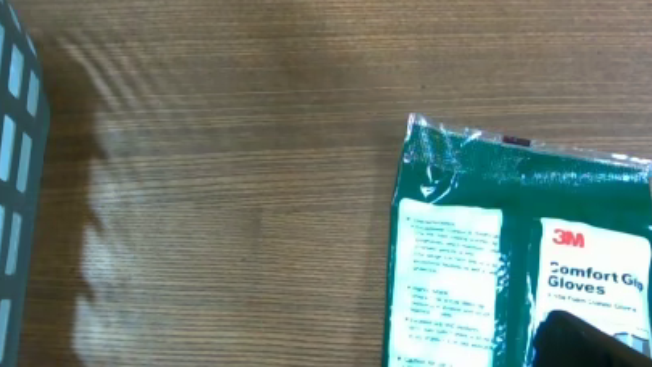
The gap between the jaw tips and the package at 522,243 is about 20.9 cm.
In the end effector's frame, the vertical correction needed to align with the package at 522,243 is 8.0 cm down.
